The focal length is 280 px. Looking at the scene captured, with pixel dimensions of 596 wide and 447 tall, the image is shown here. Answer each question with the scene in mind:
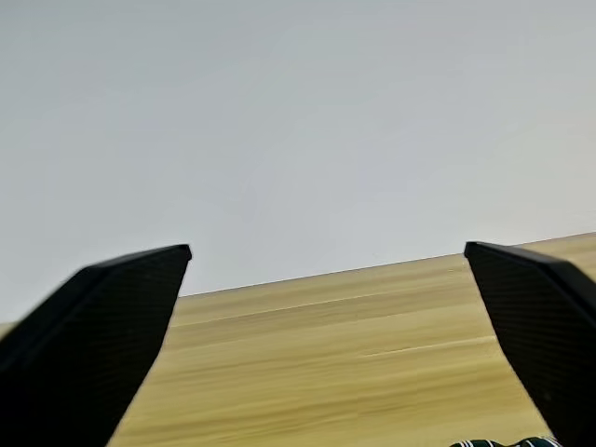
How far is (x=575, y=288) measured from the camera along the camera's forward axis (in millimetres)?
53

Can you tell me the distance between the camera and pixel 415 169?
0.59 meters

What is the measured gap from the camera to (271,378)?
1.229 feet

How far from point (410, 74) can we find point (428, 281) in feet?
1.35

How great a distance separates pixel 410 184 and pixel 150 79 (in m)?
0.54

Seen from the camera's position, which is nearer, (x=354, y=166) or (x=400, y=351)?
(x=400, y=351)

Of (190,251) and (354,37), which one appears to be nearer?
(190,251)

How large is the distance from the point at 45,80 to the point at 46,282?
40.2 cm

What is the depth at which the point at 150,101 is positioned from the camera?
1.749 feet

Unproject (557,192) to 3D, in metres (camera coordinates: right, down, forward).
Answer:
(0.545, -0.099, 0.611)

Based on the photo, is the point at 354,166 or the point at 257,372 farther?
the point at 354,166

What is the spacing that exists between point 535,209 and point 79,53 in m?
0.96

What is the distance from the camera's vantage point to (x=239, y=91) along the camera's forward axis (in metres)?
0.53

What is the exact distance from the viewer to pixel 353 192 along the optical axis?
1.942ft

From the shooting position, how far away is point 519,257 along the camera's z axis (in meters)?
0.07

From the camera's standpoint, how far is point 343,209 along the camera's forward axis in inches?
23.61

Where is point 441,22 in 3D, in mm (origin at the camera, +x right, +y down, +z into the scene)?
(248, -395, 515)

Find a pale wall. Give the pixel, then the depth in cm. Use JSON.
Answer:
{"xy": [299, 111], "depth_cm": 54.6}
